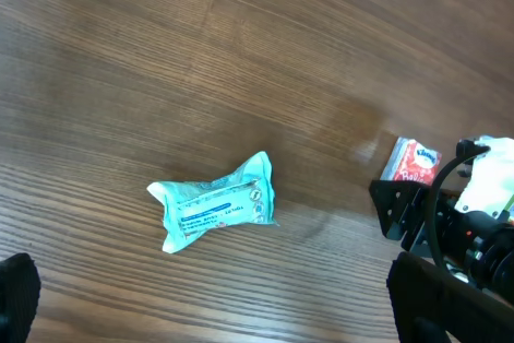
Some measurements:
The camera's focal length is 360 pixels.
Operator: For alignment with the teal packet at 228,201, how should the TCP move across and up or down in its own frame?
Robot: right 1.1 centimeters / down 12.2 centimeters
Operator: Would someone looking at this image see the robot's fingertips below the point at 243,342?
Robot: no
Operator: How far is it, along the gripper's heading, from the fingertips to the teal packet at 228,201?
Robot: around 20.9 centimeters
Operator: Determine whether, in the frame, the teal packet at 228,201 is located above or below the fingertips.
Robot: above
